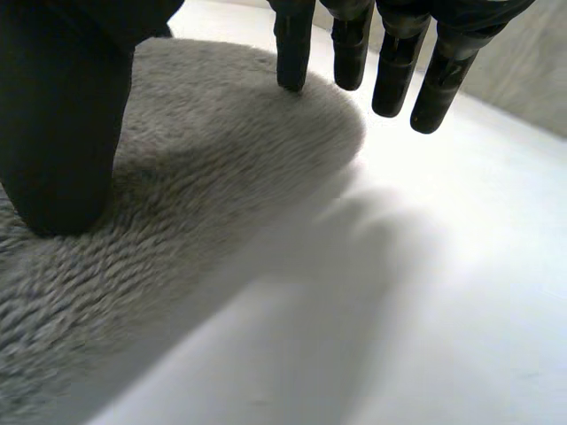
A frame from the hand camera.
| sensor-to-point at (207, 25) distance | 22 inches. |
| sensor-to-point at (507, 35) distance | 22 inches. |
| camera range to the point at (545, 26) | 20 inches. |
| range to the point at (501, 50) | 22 inches. |
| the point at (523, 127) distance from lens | 21 inches. |
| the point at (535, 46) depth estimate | 21 inches. |
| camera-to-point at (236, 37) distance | 21 inches. |
